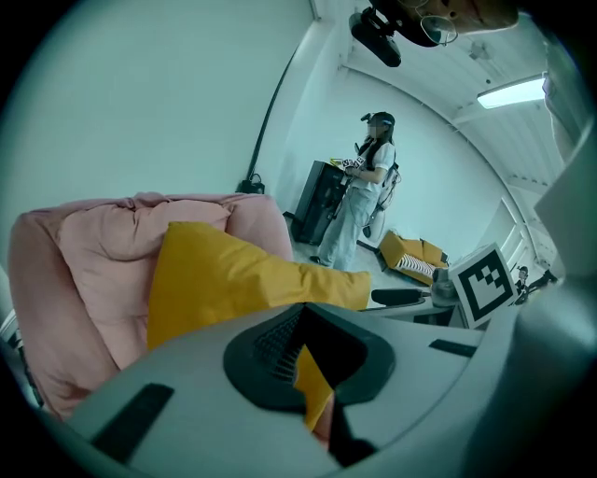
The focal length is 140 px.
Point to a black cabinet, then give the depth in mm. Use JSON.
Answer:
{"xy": [322, 201], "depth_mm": 1576}

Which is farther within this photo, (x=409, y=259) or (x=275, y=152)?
(x=409, y=259)

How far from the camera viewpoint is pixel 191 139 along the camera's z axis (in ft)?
1.758

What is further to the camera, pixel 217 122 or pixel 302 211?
pixel 302 211

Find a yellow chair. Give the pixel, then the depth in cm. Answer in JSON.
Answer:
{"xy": [411, 252], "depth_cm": 182.7}

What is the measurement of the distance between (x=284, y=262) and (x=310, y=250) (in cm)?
149.0

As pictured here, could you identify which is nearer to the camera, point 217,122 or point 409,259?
point 217,122

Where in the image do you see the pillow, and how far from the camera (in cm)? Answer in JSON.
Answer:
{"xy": [233, 275], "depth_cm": 16.2}

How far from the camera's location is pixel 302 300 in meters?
0.186

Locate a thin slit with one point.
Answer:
[312, 374]

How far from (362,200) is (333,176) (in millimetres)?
547

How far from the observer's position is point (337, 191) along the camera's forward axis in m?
1.544

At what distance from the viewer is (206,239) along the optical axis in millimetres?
178

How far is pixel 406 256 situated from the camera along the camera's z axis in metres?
1.771

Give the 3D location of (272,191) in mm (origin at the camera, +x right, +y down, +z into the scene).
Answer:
(-275, -453, 1369)

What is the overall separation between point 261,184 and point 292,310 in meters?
1.348

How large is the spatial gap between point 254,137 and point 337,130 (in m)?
1.267

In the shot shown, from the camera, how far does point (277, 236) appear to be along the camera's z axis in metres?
0.324

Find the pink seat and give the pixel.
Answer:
(85, 262)

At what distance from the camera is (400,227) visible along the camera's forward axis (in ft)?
6.792

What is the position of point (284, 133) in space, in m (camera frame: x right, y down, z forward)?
(-0.141, -0.911, 1.069)

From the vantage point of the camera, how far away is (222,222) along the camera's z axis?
29.5 centimetres
